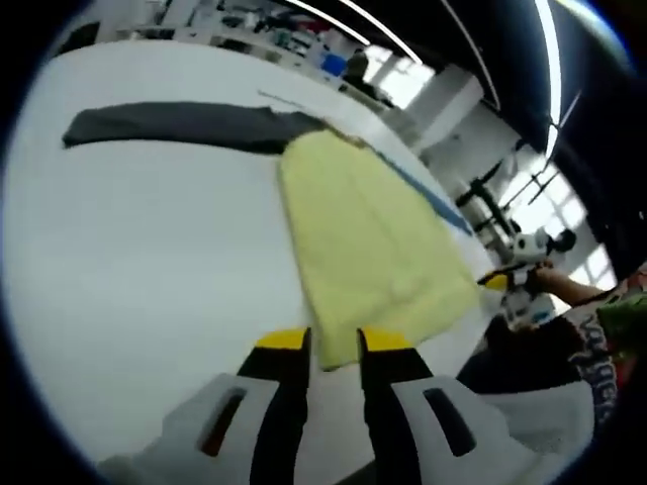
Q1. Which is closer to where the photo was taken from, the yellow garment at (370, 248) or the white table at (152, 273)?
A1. The white table.

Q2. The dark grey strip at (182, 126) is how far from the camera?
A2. Approx. 17.6 cm.

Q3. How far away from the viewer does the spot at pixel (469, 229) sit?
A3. Approx. 62.3 cm.

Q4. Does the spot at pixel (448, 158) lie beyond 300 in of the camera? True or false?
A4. False.

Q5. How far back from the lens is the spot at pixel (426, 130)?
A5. Approx. 340.9 cm.

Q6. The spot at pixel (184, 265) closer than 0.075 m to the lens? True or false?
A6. False.

